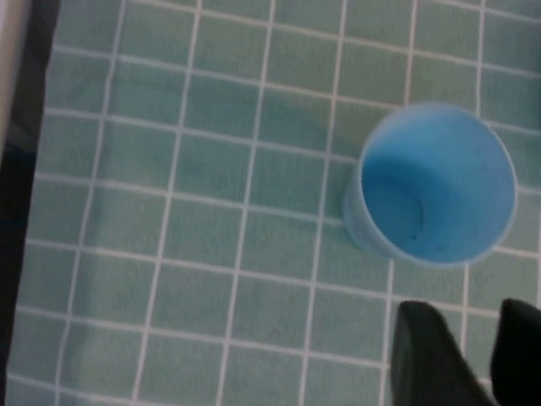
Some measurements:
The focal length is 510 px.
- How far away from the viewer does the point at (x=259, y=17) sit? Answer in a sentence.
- It's about 395 millimetres away.
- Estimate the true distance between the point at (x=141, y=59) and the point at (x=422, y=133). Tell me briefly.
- Roughly 208 millimetres in a straight line.
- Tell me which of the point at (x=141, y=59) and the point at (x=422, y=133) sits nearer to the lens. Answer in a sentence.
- The point at (x=422, y=133) is closer.
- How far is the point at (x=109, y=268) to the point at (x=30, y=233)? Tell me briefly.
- Approximately 59 millimetres.
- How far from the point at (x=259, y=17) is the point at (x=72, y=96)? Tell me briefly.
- approx 151 millimetres
